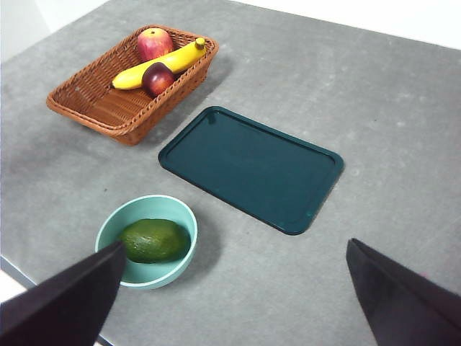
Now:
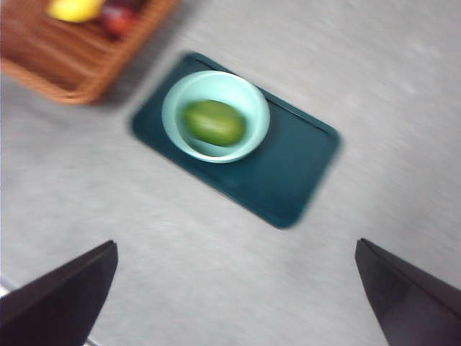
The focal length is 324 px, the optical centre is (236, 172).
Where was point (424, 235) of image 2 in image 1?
[432, 238]
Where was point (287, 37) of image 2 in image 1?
[290, 93]
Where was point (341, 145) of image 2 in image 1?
[343, 165]
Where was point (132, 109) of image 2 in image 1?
[163, 146]
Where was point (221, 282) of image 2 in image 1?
[232, 281]
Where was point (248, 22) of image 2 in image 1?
[258, 86]
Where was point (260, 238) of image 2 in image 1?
[270, 242]
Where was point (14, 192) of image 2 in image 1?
[57, 209]
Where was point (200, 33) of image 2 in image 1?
[220, 95]
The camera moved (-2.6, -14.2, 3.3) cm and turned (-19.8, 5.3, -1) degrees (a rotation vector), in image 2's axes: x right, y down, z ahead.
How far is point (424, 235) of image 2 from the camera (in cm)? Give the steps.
Match in image 1: (432, 238)
Lens distortion: small
Corrected for the turn = (432, 238) rotated by (19.8, -5.3, 1) degrees = (391, 127)
Shift in y = 127 - 235 = -108 px
Pixels from centre = 127 - 172 = -45 px
Depth = (focal length * move down - pixels from centre * move ahead) / shift = (324 * (-14.2) - (-45) * 3.3) / (-108) = (-4600.8 - (-148.5)) / (-108) = -4452.3 / (-108) = 41.2 cm
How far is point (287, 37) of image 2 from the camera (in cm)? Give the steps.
Match in image 1: (290, 93)
Lens distortion: small
Corrected for the turn = (290, 93) rotated by (19.8, -5.3, 1) degrees = (268, -40)
Shift in y = -40 - 37 = -77 px
Pixels from centre = -40 - 172 = -212 px
Depth = (focal length * move down - pixels from centre * move ahead) / shift = (324 * (-14.2) - (-212) * 3.3) / (-77) = (-4600.8 - (-699.6)) / (-77) = -3901.2 / (-77) = 50.7 cm
